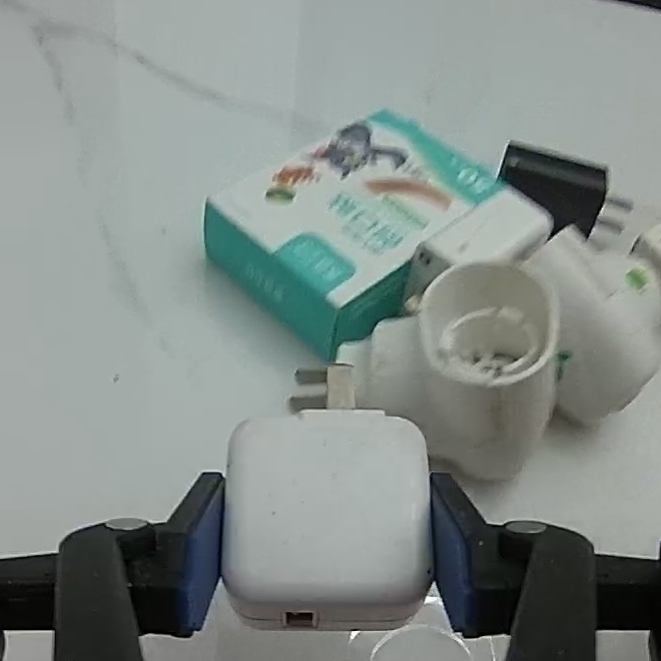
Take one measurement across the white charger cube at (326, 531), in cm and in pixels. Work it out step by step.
Physical size ≈ 4.1 cm
Endpoints: (326, 410), (326, 628)
Apparent size = 628 - 410 = 218 px
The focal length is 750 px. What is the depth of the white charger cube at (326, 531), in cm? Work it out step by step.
Depth = focal length · physical size / apparent size = 750 · 4.1 / 218 = 14.1 cm
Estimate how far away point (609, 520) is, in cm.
22.2
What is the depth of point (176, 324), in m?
0.257
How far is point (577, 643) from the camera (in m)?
0.072
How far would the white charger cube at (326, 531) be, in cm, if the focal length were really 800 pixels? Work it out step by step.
Depth = focal length · physical size / apparent size = 800 · 4.1 / 218 = 15.0 cm
